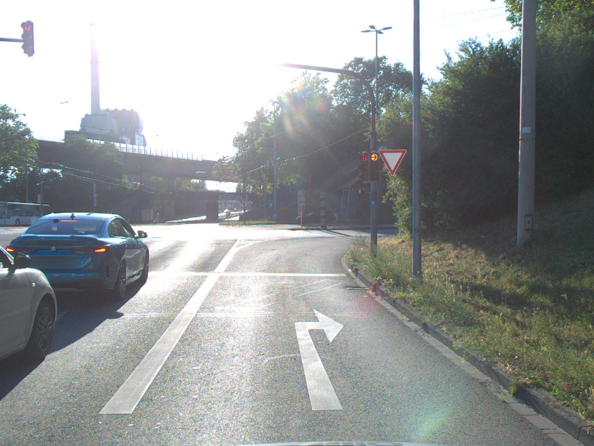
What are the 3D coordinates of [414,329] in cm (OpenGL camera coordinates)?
(158, -136, -799)

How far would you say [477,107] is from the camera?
61.0ft

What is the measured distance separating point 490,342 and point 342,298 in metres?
4.61

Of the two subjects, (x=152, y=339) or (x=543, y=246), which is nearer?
(x=152, y=339)

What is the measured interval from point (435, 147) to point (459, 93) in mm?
2082

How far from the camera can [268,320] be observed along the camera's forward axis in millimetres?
8528

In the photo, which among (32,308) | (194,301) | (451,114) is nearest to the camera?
(32,308)

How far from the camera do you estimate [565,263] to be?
10.4 meters

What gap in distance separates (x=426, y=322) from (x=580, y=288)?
2.71 m

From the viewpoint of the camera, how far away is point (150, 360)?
20.6ft

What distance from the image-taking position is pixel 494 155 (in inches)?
701

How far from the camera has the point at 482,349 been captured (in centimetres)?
609

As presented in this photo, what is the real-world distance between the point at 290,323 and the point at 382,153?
33.9 feet

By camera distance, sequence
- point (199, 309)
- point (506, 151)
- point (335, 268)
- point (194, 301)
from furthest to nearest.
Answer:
point (506, 151)
point (335, 268)
point (194, 301)
point (199, 309)

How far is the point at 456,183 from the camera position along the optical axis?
1885cm

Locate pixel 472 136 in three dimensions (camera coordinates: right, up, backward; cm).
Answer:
(541, 253, -1824)

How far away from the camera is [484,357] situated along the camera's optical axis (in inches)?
239

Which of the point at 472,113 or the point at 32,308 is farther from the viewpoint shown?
the point at 472,113

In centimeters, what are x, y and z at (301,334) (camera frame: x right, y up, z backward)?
(6, -134, -759)

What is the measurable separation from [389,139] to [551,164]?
6031 mm

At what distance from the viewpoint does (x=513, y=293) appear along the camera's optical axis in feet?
31.0

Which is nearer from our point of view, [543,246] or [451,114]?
[543,246]

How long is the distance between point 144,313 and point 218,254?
38.2ft
